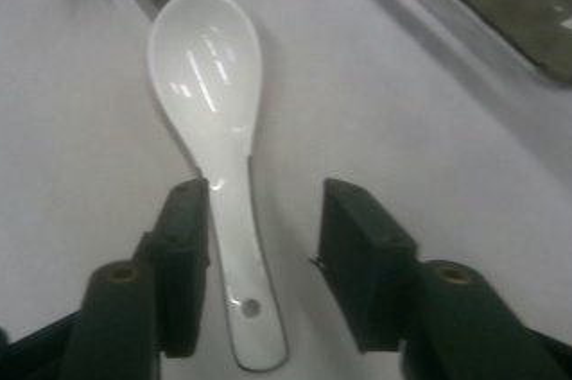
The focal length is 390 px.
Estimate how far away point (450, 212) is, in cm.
13.3
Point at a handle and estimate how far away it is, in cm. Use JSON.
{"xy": [259, 341], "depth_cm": 13.0}
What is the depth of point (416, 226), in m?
0.133
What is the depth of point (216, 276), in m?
0.139
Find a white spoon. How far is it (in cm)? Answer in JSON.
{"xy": [207, 69], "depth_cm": 15.3}
